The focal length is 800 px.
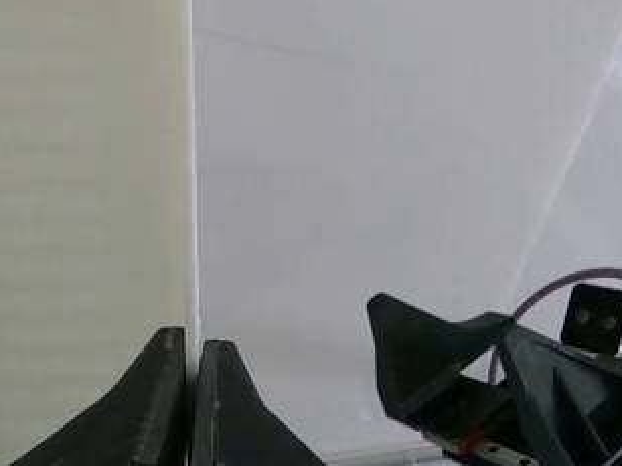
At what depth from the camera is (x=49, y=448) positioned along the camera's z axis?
0.282ft

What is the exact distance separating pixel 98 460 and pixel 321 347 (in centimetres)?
71.2

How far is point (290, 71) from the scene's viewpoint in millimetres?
589

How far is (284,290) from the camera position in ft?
2.373

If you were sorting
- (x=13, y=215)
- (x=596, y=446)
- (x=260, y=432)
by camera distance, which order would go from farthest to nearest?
(x=596, y=446)
(x=13, y=215)
(x=260, y=432)

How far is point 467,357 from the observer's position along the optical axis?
47.2 cm

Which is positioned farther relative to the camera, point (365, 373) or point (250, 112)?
point (365, 373)

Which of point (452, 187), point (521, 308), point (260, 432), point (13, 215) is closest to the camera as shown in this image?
point (260, 432)

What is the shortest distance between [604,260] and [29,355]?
28.50 inches

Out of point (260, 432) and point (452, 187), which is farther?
point (452, 187)

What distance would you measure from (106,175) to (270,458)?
5.61 inches

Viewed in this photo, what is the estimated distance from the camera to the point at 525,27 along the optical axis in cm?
63.0

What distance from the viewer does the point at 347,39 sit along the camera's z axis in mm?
587

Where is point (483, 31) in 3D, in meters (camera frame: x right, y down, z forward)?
(0.127, -0.151, 0.619)

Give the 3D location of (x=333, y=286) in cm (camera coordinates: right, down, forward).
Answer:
(1.9, 5.0, 74.1)

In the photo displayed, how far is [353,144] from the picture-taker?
0.648m

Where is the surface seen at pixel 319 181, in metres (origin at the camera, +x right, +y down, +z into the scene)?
(0.005, -0.042, 0.661)

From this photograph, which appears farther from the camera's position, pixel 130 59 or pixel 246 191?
pixel 246 191

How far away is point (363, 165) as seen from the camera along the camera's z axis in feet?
2.179

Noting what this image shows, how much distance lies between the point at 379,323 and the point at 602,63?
354 mm

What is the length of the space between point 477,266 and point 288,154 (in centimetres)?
24.8

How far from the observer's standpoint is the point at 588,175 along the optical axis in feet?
2.469

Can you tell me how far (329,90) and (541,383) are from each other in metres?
0.308
